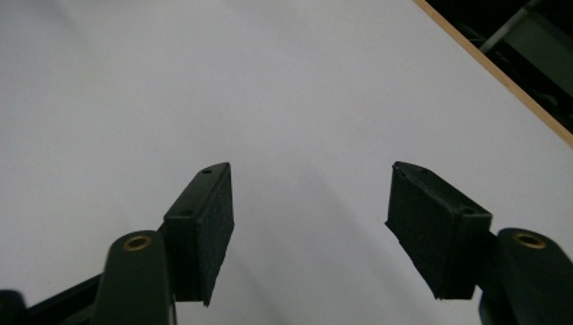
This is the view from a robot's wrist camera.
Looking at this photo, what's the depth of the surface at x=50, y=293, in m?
approx. 0.130 m
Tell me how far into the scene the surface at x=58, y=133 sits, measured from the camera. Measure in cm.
approx. 16.3 cm
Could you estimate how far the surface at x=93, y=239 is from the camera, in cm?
approx. 14.4 cm
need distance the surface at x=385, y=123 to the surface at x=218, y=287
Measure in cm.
approx. 18.1 cm
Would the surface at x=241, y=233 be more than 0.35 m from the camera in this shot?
no
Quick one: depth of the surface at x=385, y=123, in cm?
approx. 24.7 cm
